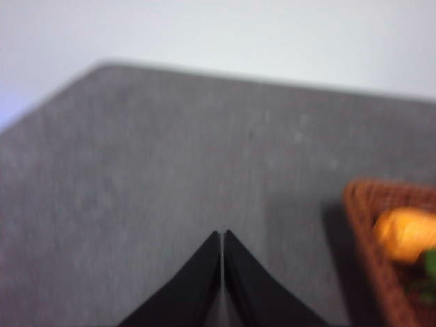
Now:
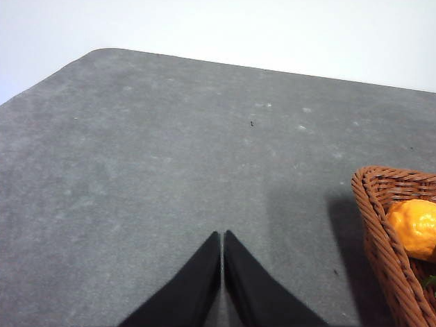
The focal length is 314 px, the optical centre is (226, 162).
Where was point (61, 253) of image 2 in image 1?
[73, 259]
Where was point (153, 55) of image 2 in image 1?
[156, 70]
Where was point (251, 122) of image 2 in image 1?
[250, 133]
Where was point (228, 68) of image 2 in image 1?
[228, 80]
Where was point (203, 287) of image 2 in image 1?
on the gripper
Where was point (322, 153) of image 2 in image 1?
[318, 162]
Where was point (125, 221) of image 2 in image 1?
[131, 228]
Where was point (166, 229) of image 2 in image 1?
[170, 236]
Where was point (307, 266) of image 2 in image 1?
[302, 269]
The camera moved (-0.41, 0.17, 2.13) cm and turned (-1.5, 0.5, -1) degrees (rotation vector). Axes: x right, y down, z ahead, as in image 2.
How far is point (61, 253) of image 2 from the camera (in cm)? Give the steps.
In image 1: (73, 259)
Lens distortion: small
With the camera's turn undone = (73, 259) rotated by (1.5, -0.5, 1) degrees = (69, 248)
Disparity in x = 69 - 61 = 8 px, too small to triangulate
Depth by eye ≈ 25.0 cm
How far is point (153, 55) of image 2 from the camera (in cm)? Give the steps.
In image 1: (156, 70)
Lens distortion: small
With the camera's turn undone = (156, 70) rotated by (1.5, -0.5, 1) degrees = (154, 60)
Disparity in y = 60 - 55 = 5 px, too small to triangulate
Depth by eye ≈ 72.2 cm
